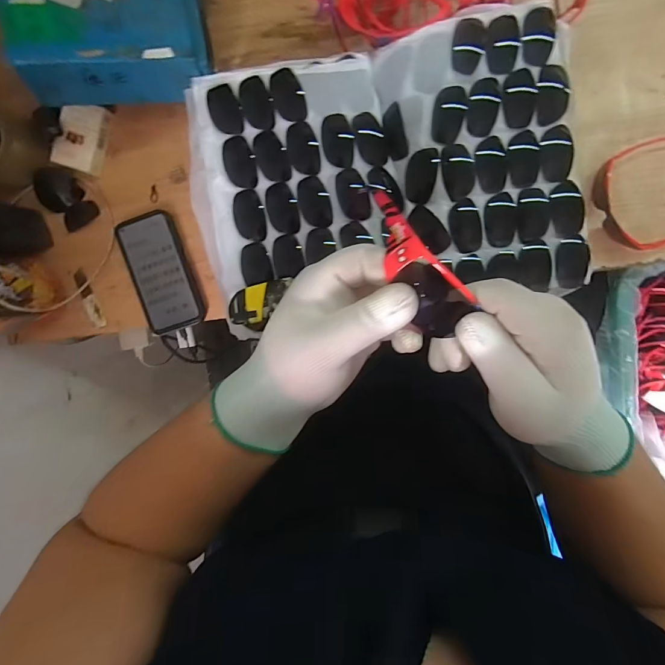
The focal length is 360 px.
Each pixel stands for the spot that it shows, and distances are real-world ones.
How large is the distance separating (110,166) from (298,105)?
11.90 inches

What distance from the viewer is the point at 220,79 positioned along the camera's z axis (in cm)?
36.9

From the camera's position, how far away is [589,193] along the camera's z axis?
1.481ft

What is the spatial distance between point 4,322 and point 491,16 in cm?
64.5

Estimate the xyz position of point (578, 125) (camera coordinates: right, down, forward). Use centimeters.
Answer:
(33.5, -28.2, 45.1)

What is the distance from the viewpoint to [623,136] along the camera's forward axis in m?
0.440

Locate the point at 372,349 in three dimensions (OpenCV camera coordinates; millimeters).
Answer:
(32, 12, 271)

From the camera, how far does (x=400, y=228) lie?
0.195 meters

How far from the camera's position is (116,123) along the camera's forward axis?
494mm

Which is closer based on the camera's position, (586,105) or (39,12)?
(39,12)

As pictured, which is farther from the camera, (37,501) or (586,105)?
(37,501)

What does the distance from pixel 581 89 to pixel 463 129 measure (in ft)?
0.830

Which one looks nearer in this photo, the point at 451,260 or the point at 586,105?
the point at 451,260

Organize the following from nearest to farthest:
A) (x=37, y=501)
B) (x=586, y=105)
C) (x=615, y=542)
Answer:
1. (x=615, y=542)
2. (x=586, y=105)
3. (x=37, y=501)

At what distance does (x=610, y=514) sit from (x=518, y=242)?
0.830ft

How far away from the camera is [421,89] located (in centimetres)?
34.6

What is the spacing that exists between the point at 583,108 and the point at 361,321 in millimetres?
505

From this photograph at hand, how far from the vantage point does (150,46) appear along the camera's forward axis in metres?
0.386

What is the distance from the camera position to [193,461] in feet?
0.965

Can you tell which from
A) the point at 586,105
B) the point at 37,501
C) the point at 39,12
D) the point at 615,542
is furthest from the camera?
the point at 37,501

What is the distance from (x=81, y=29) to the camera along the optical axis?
1.231ft

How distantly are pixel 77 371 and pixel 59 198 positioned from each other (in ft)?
1.110

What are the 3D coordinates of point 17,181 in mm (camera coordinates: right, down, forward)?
(-443, -216, 515)
